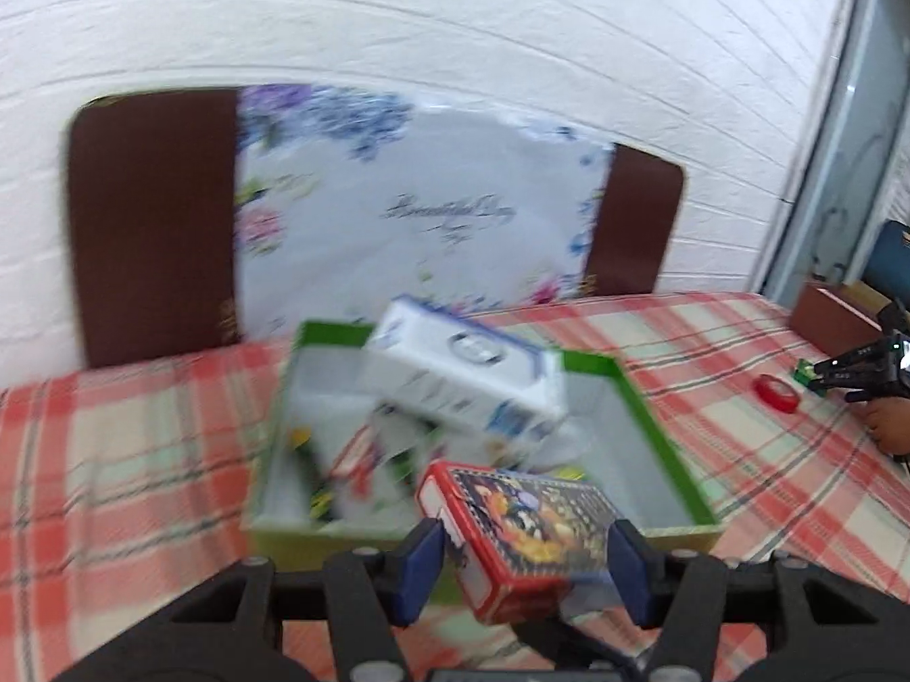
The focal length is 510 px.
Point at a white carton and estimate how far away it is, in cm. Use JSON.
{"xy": [457, 372], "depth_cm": 27.3}
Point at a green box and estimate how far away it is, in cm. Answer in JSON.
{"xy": [630, 457], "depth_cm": 41.4}
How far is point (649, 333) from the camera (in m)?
0.699
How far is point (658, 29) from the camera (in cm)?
55.8
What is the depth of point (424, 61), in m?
0.420
